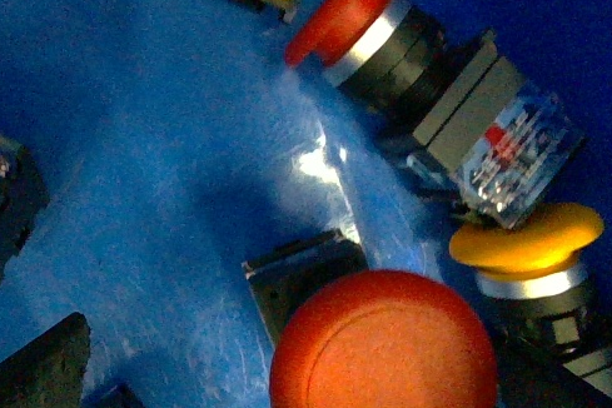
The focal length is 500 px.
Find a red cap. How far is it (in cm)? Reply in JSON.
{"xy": [383, 372], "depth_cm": 7.8}
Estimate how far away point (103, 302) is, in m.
0.150
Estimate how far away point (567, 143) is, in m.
0.128
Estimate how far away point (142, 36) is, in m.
0.148
